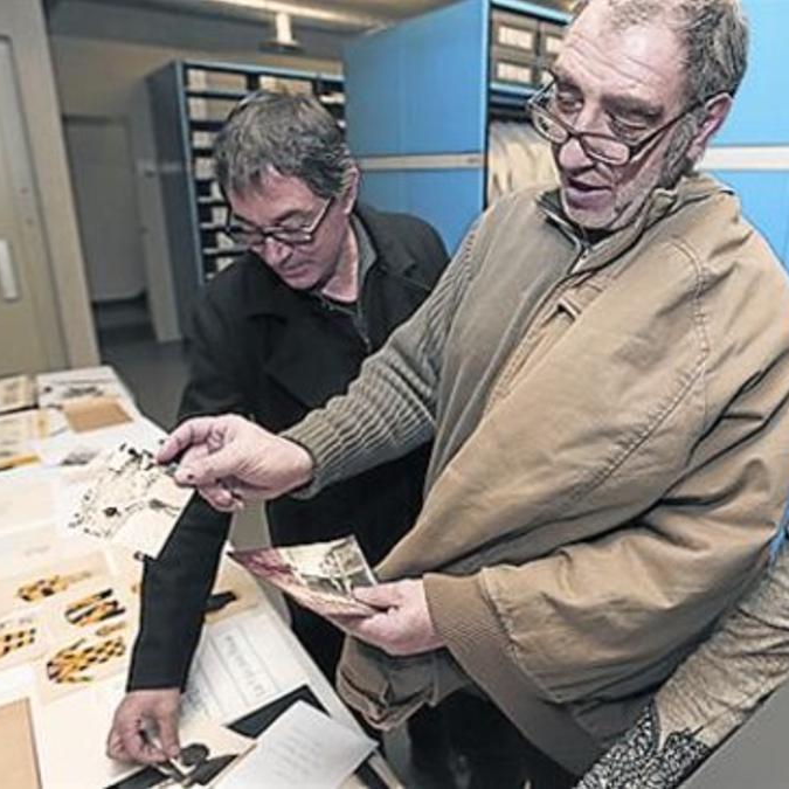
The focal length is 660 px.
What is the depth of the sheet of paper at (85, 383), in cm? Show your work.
Edge pixels: (35, 385), (127, 386)
Real size ≈ 30.9 cm
Apparent size = √((127 - 35)² + (386 - 385)²) = 92 px
Depth = focal length × real size / apparent size = 660 × 30.9 / 92 = 221.7 cm
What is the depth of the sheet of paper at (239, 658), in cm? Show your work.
Edge pixels: (187, 707), (301, 650)
Real size ≈ 17.7 cm
Apparent size = √((301 - 187)² + (707 - 650)²) = 127 px
Depth = focal length × real size / apparent size = 660 × 17.7 / 127 = 92.0 cm
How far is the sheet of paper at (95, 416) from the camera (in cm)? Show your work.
Edge pixels: (64, 419), (126, 409)
Real size ≈ 18.2 cm
Apparent size = √((126 - 64)² + (419 - 409)²) = 63 px
Depth = focal length × real size / apparent size = 660 × 18.2 / 63 = 190.7 cm
